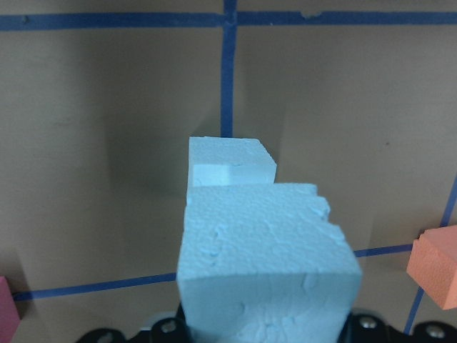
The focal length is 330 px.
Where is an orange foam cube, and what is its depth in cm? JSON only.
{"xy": [432, 264], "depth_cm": 34.5}
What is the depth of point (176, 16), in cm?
23.4
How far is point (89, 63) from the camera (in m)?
0.238
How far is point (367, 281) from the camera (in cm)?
38.5
